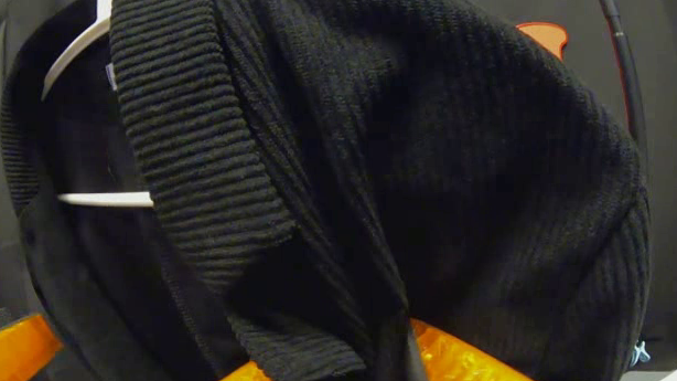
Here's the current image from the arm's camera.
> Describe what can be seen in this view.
A black garment with a ribbed texture fills most of the frame, with parts of a white hanger showing at the left. Shiny orange gripper fingers show along the bottom edge, and the background is mostly dark grey, with an orange-red object near the top right.
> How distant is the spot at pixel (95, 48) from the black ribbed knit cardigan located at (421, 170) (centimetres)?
17.4 cm
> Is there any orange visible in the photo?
Yes, there is.
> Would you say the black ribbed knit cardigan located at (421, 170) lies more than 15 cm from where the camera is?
No
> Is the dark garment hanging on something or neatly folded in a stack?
On a white hanger, not folded.
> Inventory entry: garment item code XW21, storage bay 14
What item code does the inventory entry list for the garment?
XW21
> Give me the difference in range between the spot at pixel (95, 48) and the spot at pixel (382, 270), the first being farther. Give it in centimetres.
2.8 cm
